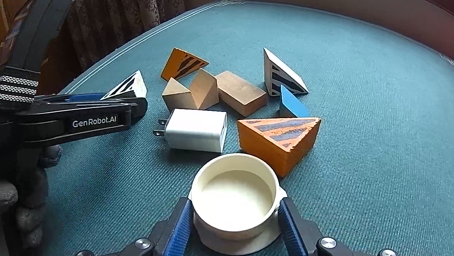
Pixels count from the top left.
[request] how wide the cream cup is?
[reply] Approximately 49 millimetres.
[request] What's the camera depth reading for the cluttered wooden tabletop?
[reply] I can't tell, because I don't see any cluttered wooden tabletop.
